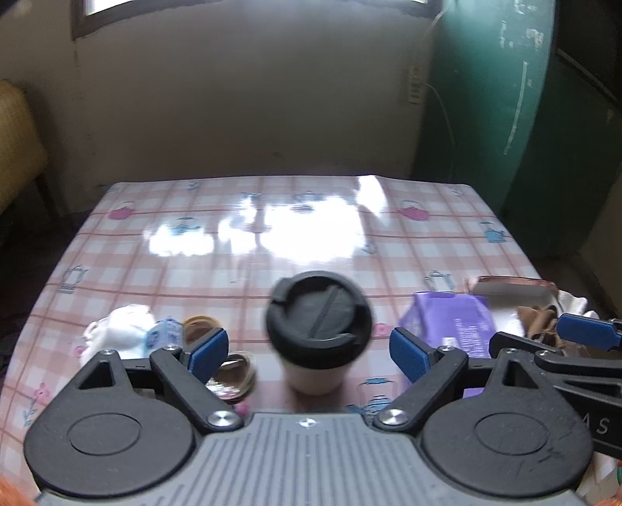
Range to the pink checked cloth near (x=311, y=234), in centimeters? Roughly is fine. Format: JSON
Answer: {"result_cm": 46}
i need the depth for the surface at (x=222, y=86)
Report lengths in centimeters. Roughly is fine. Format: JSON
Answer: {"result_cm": 87}
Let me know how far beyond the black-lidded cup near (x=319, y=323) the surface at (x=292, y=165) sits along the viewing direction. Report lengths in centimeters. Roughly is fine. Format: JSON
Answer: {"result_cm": 95}
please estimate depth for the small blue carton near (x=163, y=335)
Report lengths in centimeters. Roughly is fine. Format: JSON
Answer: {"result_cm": 27}
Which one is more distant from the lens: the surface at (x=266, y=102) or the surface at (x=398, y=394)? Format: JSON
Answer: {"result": "surface at (x=266, y=102)"}
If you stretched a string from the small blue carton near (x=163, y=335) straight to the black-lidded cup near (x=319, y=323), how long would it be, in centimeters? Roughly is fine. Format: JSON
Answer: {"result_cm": 17}
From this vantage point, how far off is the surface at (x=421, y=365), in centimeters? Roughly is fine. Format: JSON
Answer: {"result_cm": 10}
